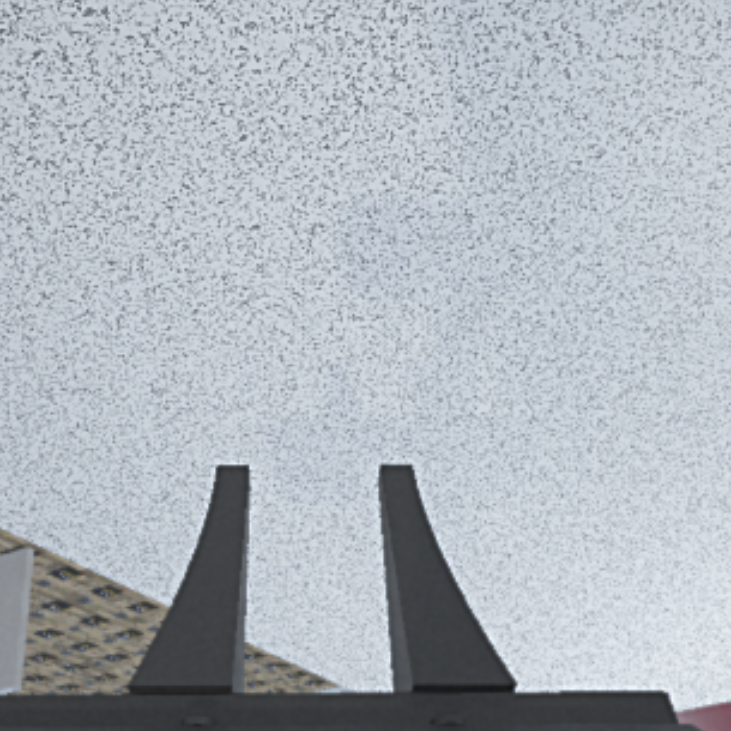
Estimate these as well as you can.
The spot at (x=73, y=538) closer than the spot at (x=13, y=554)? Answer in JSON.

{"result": true}

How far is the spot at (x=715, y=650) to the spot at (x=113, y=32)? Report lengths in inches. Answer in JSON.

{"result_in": 37.6}

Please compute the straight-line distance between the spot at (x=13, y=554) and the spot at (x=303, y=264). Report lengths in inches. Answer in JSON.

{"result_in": 105.0}

